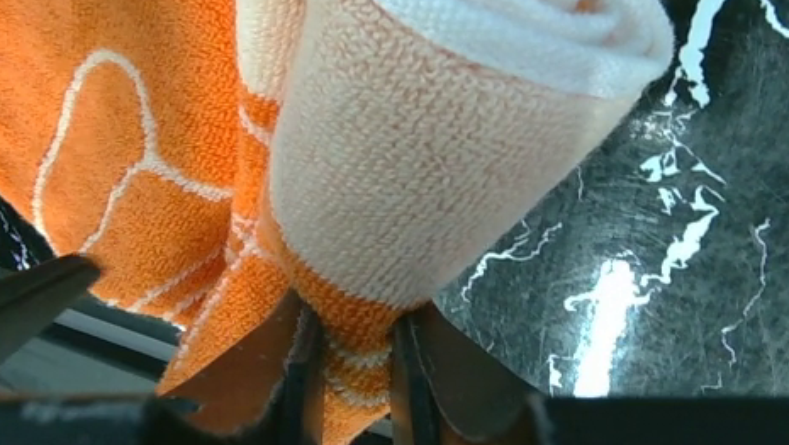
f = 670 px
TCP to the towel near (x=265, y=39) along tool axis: 0.012 meters
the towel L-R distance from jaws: left 0.015 meters
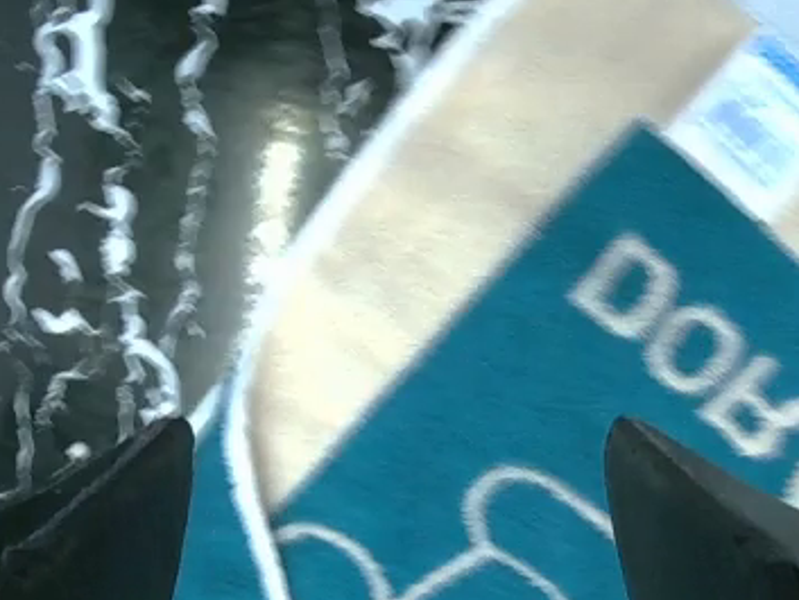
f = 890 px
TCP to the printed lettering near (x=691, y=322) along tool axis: 0.080 meters
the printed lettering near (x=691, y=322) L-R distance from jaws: right 0.083 meters
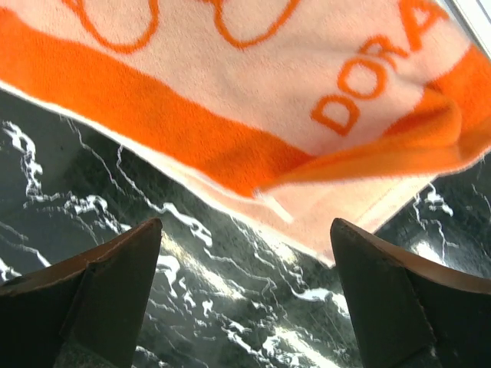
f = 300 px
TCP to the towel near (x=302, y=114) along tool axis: 0.071 meters
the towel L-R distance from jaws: right 0.035 meters
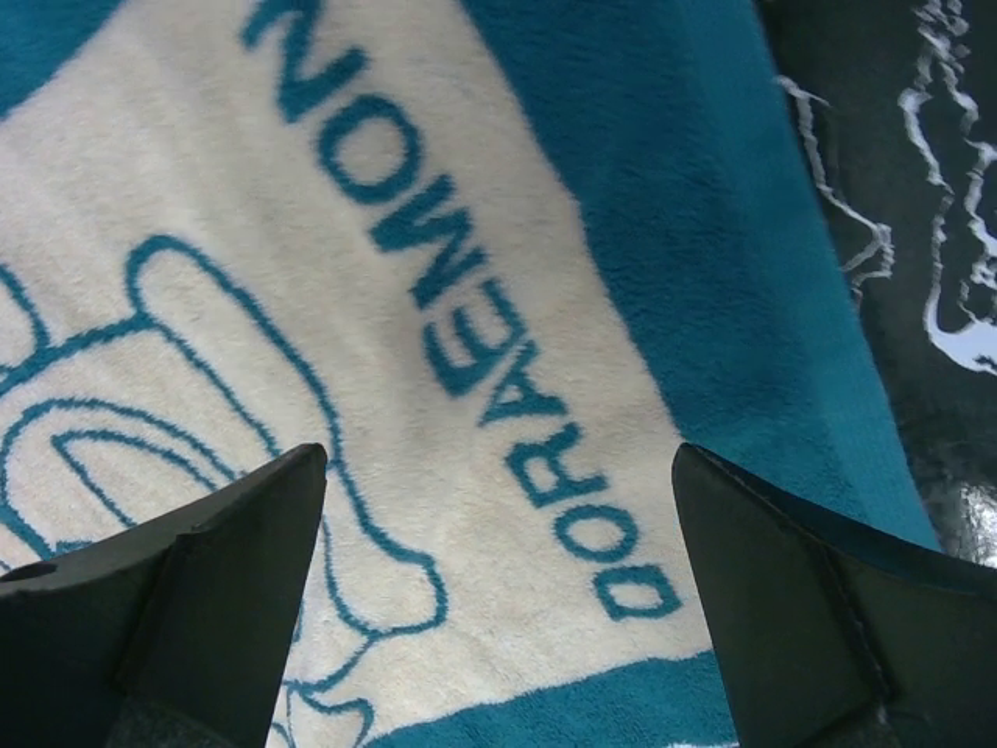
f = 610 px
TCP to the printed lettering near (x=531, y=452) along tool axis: 0.021 meters
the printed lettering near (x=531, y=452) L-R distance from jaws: right 0.010 meters
